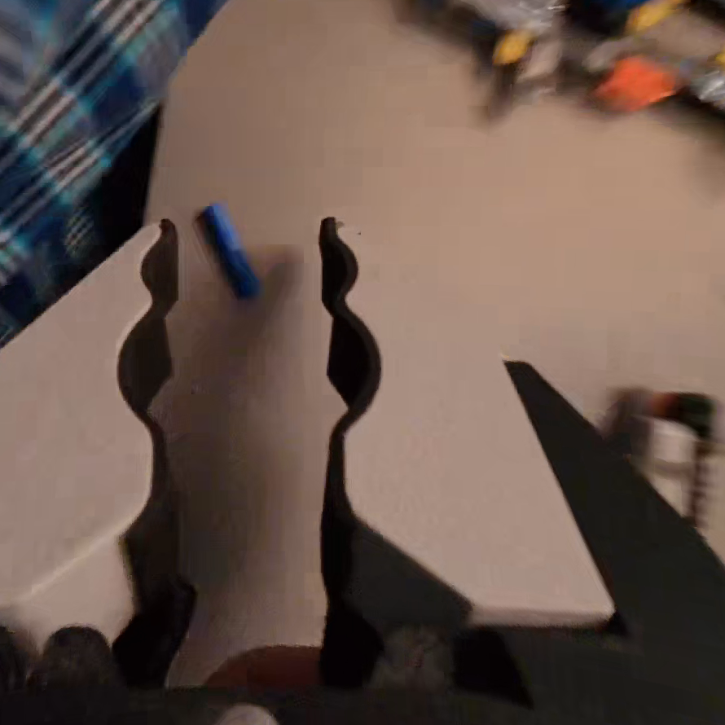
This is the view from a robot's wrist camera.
Between the spot at (465, 569) and the spot at (270, 14), the more distant from the lens is the spot at (270, 14).
Between the spot at (156, 520) and the spot at (230, 228), the more distant from the lens is the spot at (230, 228).
Between the spot at (375, 413) and the spot at (190, 633), the more distant from the lens is the spot at (190, 633).
The spot at (402, 18) appears at a camera distance of 17.2 cm.
The direct distance between the spot at (156, 520) and the spot at (270, 14) works out to 13.9 cm.
Straight-line distance, the spot at (230, 228) to the spot at (375, 413): 8.4 cm.
